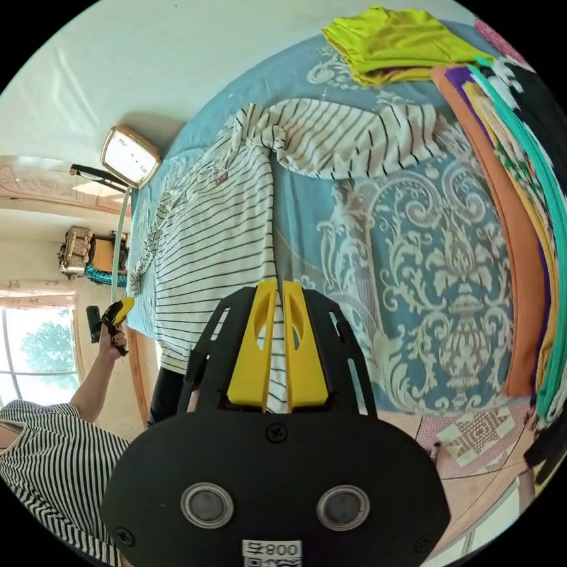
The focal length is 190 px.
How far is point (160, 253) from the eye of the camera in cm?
78.7

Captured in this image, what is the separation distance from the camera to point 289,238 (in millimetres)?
393

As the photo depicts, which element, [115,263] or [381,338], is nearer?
[381,338]

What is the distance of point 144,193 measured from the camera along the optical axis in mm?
1147

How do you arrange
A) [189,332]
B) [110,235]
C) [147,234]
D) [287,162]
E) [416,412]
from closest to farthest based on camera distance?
[416,412]
[287,162]
[189,332]
[147,234]
[110,235]

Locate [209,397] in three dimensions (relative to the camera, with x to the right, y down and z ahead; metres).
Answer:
(-0.025, 0.040, 0.055)

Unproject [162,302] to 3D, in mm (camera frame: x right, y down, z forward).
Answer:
(-538, 84, 730)

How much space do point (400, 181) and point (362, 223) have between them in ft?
0.351

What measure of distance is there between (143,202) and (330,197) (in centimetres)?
148.9

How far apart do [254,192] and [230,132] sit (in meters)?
0.350

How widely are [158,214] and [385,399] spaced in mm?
1135

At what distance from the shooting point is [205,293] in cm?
54.2

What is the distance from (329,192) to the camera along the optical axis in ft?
1.120

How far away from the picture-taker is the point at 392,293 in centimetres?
26.9

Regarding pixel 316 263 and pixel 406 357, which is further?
pixel 316 263

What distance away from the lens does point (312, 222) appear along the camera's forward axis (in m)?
0.362

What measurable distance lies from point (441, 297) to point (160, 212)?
3.702 ft

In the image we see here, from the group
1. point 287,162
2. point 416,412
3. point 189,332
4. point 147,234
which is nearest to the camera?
point 416,412

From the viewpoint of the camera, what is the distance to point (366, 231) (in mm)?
299

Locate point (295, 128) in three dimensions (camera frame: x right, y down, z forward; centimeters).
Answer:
(3.7, -40.5, 39.5)

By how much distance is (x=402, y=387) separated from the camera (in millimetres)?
235

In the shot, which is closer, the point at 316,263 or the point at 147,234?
the point at 316,263

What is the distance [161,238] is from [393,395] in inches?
40.90
